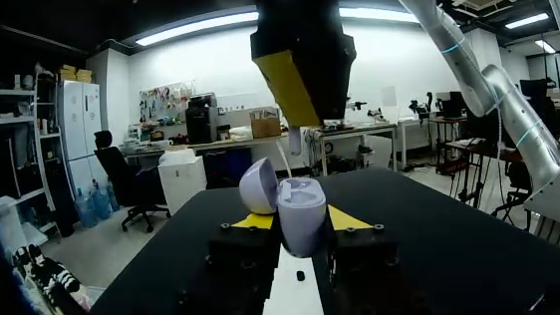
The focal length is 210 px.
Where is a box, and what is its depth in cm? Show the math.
Location: (265, 119)
Endpoints: (263, 108), (267, 136)
Size in pixels = √((267 − 263)² + (136 − 108)²) = 28 px
True size ≈ 34.2 cm
Distance from the camera = focal length × true size / size in pixels = 210 × 34.2 / 28 = 256.5 cm
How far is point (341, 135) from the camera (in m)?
2.266
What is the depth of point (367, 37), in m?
3.272
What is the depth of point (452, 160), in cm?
243.5
